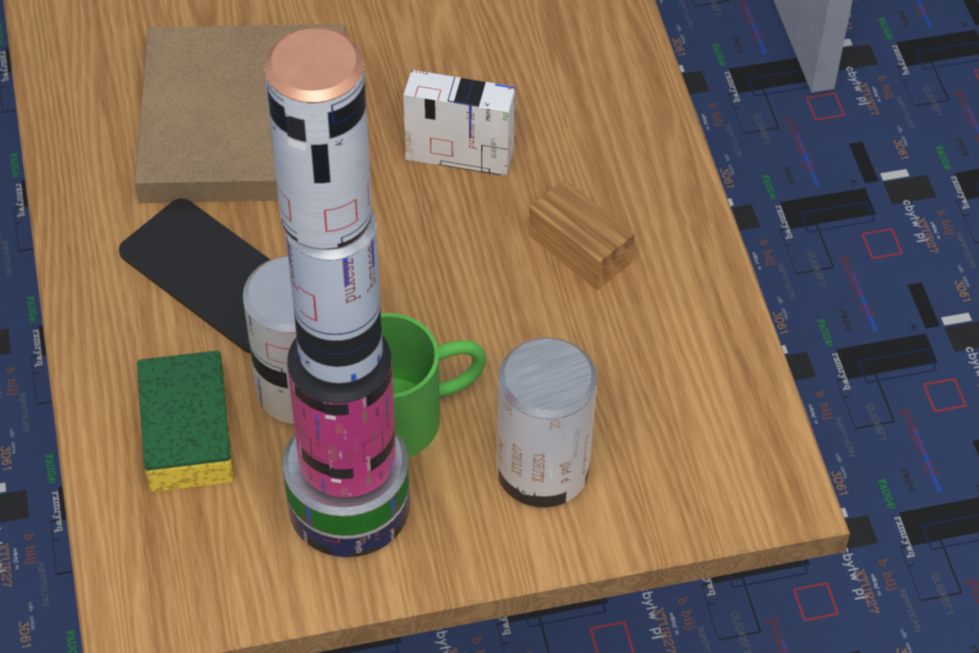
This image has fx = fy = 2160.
What is the distance between the camera and the can at 545,421 (feet)? Leave out the unit. 4.7
Tell me how far into the scene the phone at 196,264 sits, measured from the camera. Measure in feet. Leave out the unit. 5.4
If I'm looking through this camera, how far away is the box at 459,122 (feet)? Leave out the unit. 5.4
Less than 2 feet between the lens and the surface at 260,235? No
How far into the scene is the surface at 473,20, counting from the camera (feet)? Leave out the unit. 5.9
what depth is the surface at 382,217 at
Measure in feet. Leave out the unit. 5.5
